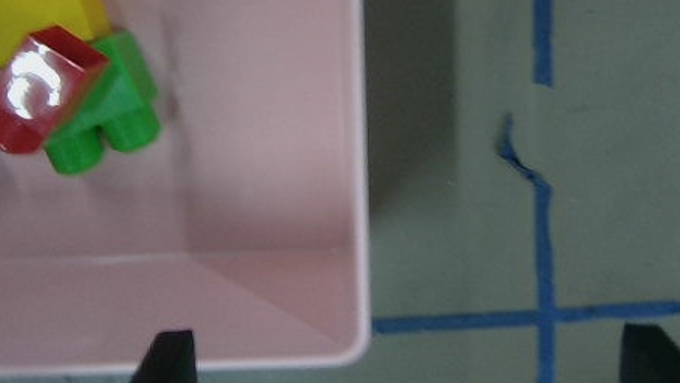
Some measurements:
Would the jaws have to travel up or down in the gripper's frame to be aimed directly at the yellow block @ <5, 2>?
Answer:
Move up.
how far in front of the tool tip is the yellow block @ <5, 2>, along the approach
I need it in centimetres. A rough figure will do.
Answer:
19 centimetres more.
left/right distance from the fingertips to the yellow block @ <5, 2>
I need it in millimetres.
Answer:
Just about 181 millimetres left.
